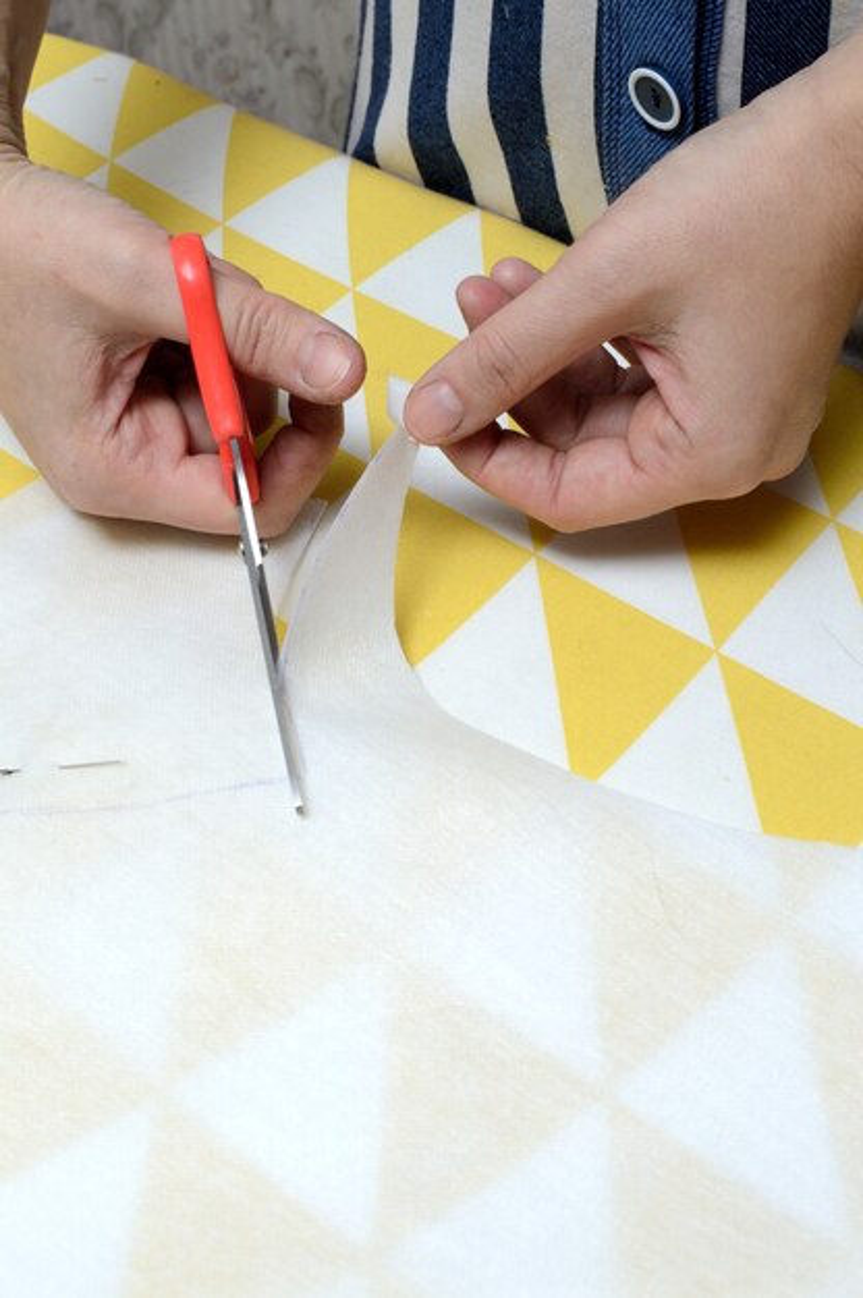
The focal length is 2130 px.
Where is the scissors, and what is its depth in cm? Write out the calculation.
Pixel: (233, 455)
Edge pixels: (187, 235), (299, 811)
Size in the image = √((299 - 187)² + (811 - 235)²) = 587 px
True size ≈ 15.1 cm
Depth = focal length × true size / size in the image = 2130 × 15.1 / 587 = 54.8 cm
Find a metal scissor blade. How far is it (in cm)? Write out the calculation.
Pixel: (264, 618)
Edge pixels: (235, 440), (297, 809)
Size in the image = √((297 - 235)² + (809 - 440)²) = 374 px
True size ≈ 9.7 cm
Depth = focal length × true size / size in the image = 2130 × 9.7 / 374 = 55.2 cm
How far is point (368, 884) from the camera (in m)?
0.514
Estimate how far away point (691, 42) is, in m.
0.586
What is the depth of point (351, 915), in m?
0.509
